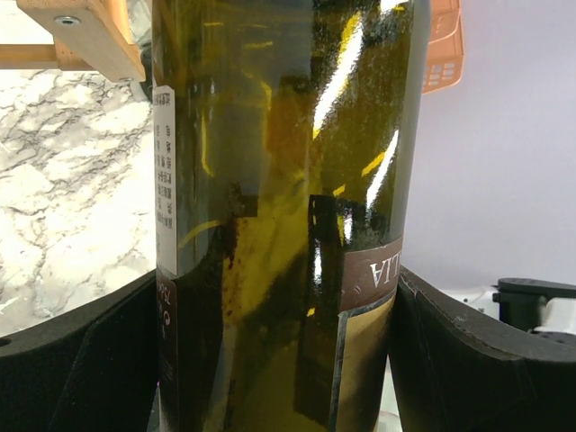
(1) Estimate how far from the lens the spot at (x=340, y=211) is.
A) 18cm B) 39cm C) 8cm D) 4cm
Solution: C
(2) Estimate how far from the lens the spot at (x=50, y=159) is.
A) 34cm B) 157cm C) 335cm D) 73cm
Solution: A
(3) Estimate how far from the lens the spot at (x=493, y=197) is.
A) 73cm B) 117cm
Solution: A
